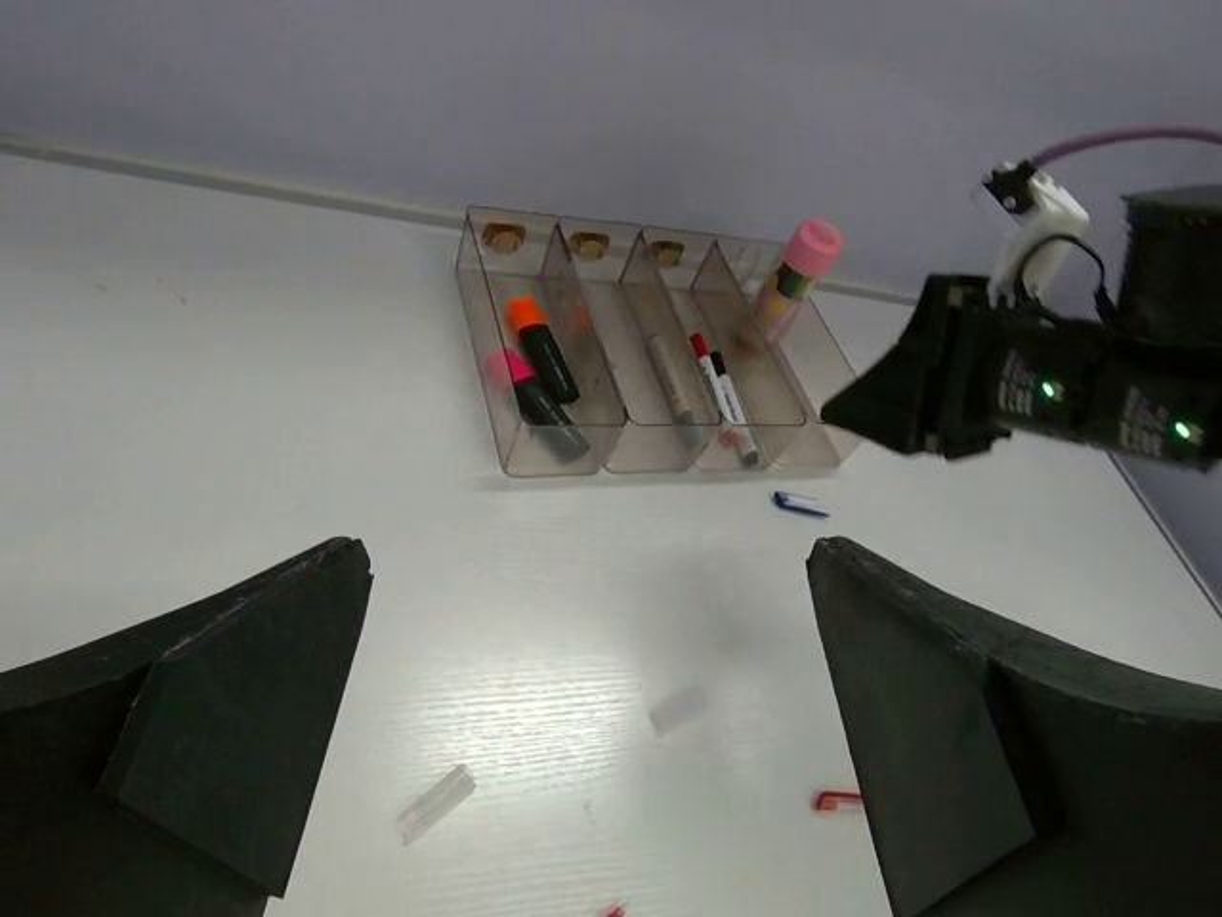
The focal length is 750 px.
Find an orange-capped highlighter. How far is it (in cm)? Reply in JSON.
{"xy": [527, 323], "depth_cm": 61.6}
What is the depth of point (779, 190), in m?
0.76
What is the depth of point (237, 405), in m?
0.49
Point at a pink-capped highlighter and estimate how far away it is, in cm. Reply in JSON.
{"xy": [569, 444], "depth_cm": 52.0}
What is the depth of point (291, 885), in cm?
34.7
